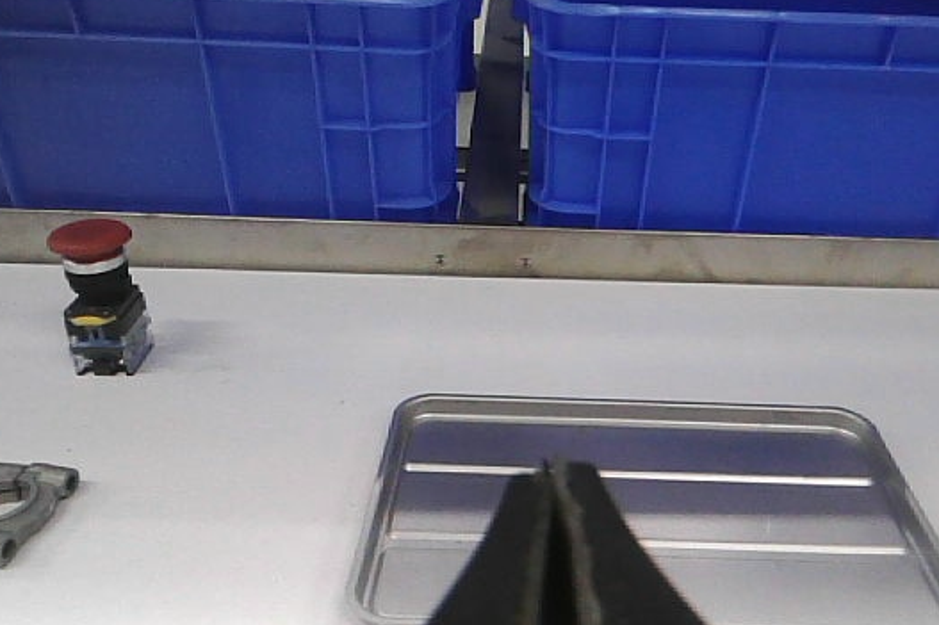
- i need the depth for the grey metal tray at [779, 515]
- around 0.387 metres
- gripper to the grey metal tray at [779, 515]: go left or go right?
- right
